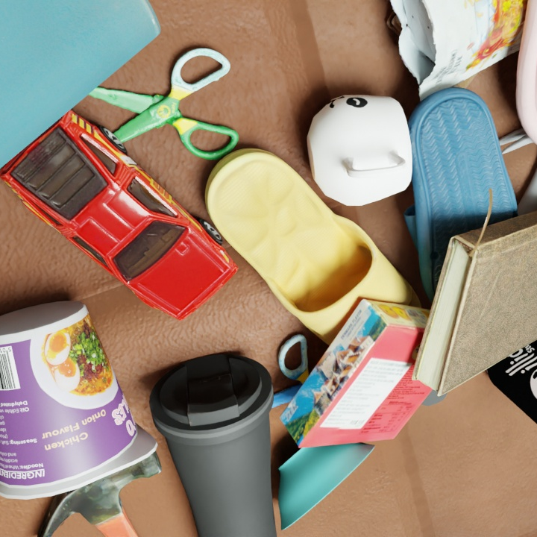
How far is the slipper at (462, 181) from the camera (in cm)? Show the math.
Edges: (459, 88), (431, 299)
True size across the line of sight ≈ 19.1 cm
Size in the image = √((459 − 431)² + (299 − 88)²) = 213 px
Focal length ≈ 680 px
Distance = focal length × true size ÷ size in the image = 680 × 19.1 ÷ 213 = 61.0 cm
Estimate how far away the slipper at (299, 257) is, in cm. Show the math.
Edges: (210, 173), (417, 305)
True size across the line of sight ≈ 21.7 cm
Size in the image = √((417 − 210)² + (305 − 173)²) = 246 px
Distance = focal length × true size ÷ size in the image = 680 × 21.7 ÷ 246 = 60.0 cm
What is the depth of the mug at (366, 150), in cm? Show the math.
Edges: (359, 95), (359, 206)
True size across the line of sight ≈ 8.9 cm
Size in the image = 206 − 95 = 111 px
Distance = focal length × true size ÷ size in the image = 680 × 8.9 ÷ 111 = 54.5 cm
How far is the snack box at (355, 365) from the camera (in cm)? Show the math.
Edges: (415, 307), (317, 446)
True size across the line of sight ≈ 15.9 cm
Size in the image = √((415 − 317)² + (446 − 307)²) = 170 px
Distance = focal length × true size ÷ size in the image = 680 × 15.9 ÷ 170 = 63.6 cm
